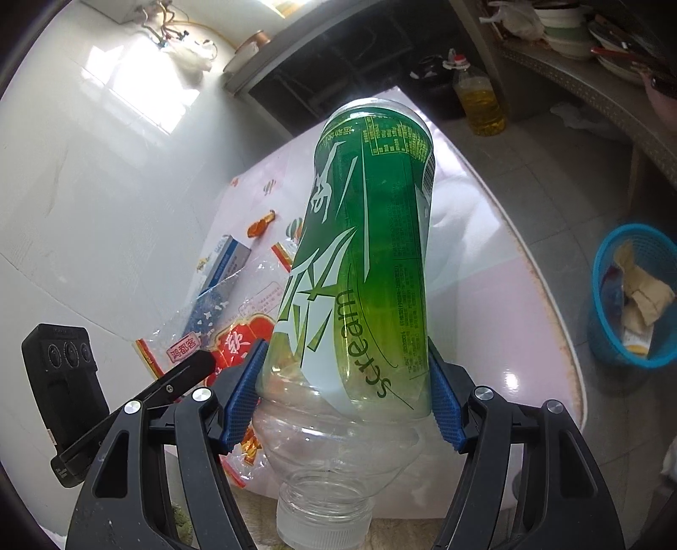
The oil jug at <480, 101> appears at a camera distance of 71.2 centimetres.
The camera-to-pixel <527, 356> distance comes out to 13.2 centimetres.
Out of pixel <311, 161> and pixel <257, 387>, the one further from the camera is pixel <311, 161>.
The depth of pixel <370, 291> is 9.1 centimetres.
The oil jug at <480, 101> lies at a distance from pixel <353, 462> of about 109.7 centimetres.
